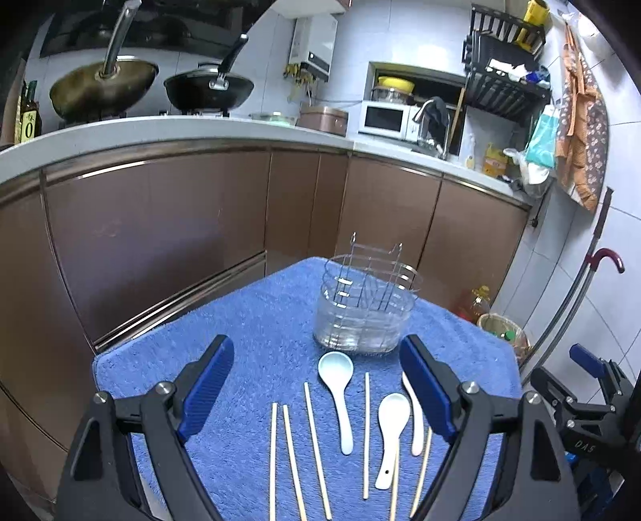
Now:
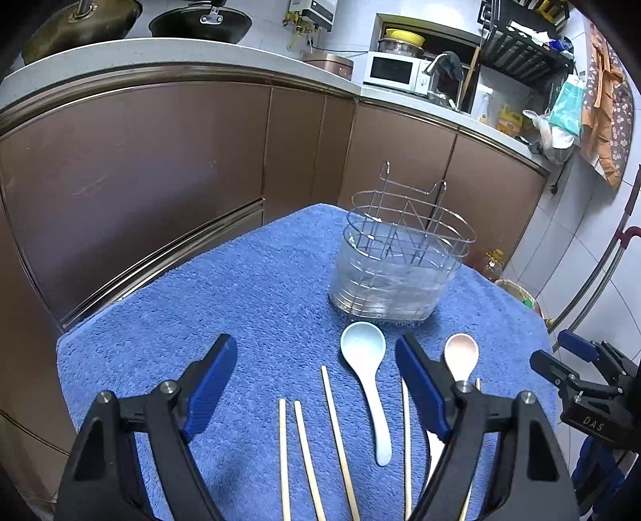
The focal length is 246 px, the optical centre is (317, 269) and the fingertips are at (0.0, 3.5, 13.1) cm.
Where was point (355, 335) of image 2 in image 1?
[329, 361]
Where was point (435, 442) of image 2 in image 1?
[391, 441]
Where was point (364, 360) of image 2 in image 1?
[336, 379]
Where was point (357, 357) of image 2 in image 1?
[330, 377]
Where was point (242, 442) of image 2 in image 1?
[244, 431]
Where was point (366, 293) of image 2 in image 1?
[338, 331]
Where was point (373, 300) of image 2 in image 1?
[345, 336]
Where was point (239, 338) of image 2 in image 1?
[245, 361]
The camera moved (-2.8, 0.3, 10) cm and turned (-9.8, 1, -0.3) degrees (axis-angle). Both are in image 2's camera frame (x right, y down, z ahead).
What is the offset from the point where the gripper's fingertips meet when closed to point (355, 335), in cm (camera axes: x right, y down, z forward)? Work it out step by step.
In image 1: (329, 361)
Lens distortion: small
Corrected for the turn = (329, 361) rotated by (9.8, -1, 0.3) degrees = (324, 316)
Shift in x = 324 - 355 = -31 px
Pixels from centre = 324 - 317 = 7 px
Depth = (focal length * move right - pixels from centre * move ahead) / shift = (246 * (-2.8) - 7 * 10) / (-31) = (-688.8 - 70) / (-31) = -758.8 / (-31) = 24.5 cm
Right of the camera ~ 4.0 cm
Down from the camera ~ 6.8 cm
Offset = (right, down, depth) - fingertips = (4.0, 6.8, 24.5) - (0.0, 3.5, 13.1) = (4.0, 3.3, 11.4) cm
Would the fingertips close on that exact spot? no
